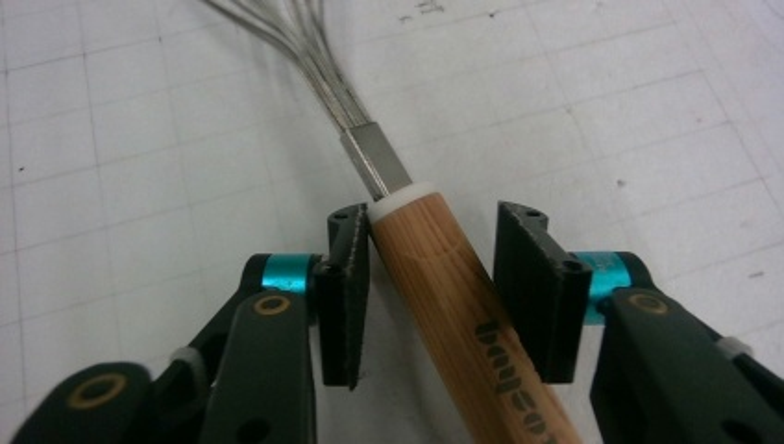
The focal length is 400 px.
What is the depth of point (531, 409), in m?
0.08
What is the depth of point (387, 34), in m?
0.13
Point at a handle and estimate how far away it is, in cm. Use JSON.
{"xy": [511, 409], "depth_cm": 7.6}
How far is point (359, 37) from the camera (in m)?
0.13
